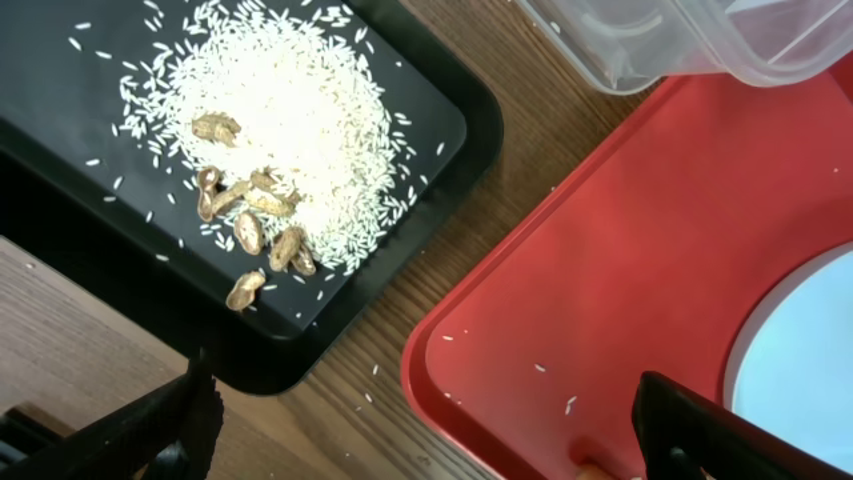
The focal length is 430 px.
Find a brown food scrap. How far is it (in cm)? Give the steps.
Location: (247, 226)
Endpoints: (238, 215), (260, 250)
Size in pixels = √((260 − 238)² + (250 − 215)²) = 41 px
True size ≈ 2.1 cm
Depth = focal length × true size ÷ size in pixels = 430 × 2.1 ÷ 41 = 22.0 cm
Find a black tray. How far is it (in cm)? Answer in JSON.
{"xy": [96, 242], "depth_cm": 21.9}
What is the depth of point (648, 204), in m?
0.24
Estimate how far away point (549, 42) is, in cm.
21.6
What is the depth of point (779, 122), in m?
0.23
